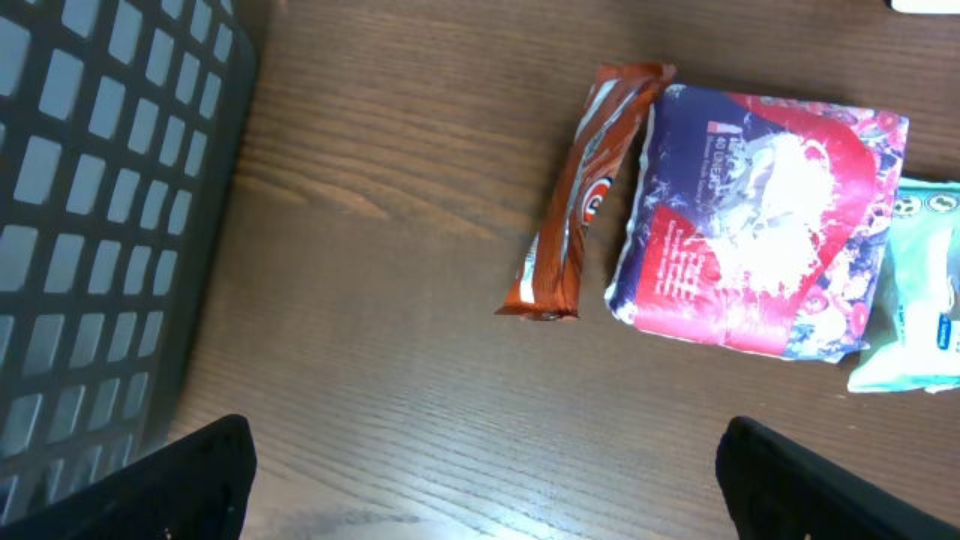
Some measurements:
- Tell me the distance from the camera to the green plastic packet near [911, 359].
- 10 in
- Estimate the distance between the camera and the orange-red foil packet near [545, 291].
- 11 in
- In this picture, the green plastic packet near [911, 359] is left of the gripper or right?
- Right
- The orange-red foil packet near [545, 291], relative to the gripper: left side or right side?
- Right
